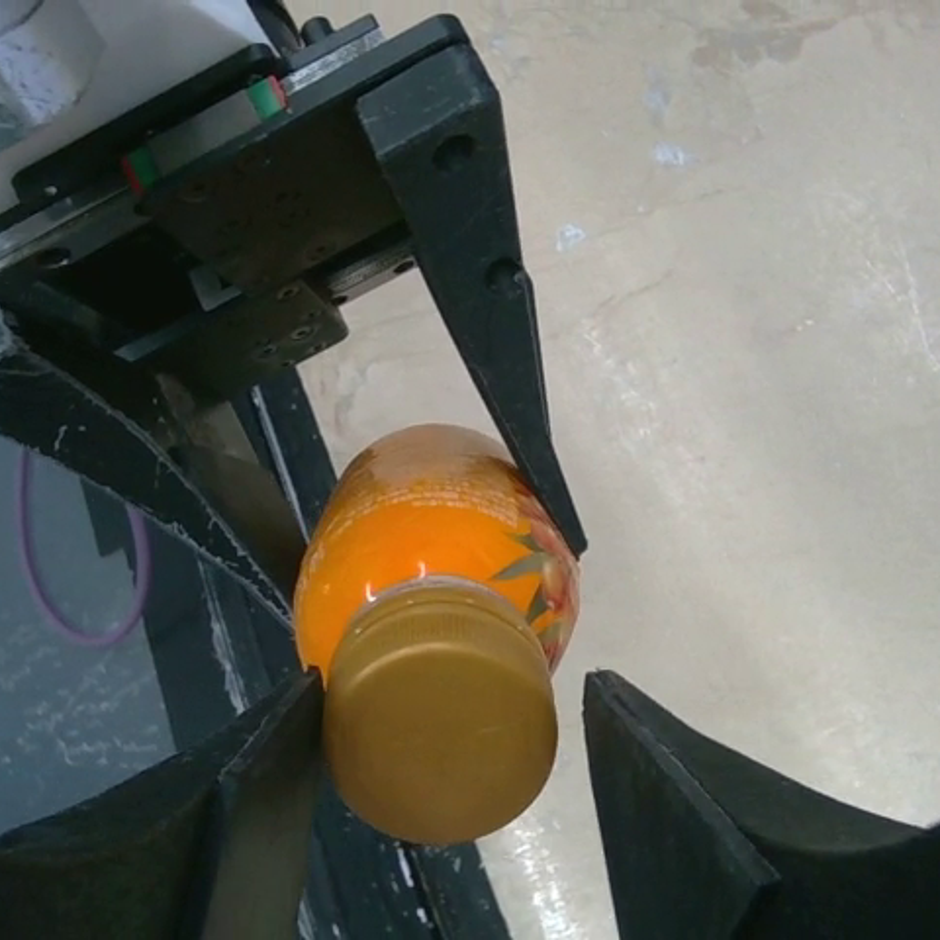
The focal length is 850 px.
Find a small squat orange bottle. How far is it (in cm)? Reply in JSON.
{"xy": [437, 586], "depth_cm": 14.7}
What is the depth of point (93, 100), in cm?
13.4
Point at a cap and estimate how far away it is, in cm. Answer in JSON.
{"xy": [437, 684], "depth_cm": 13.2}
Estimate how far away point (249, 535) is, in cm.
19.4
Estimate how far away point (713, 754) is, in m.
0.096
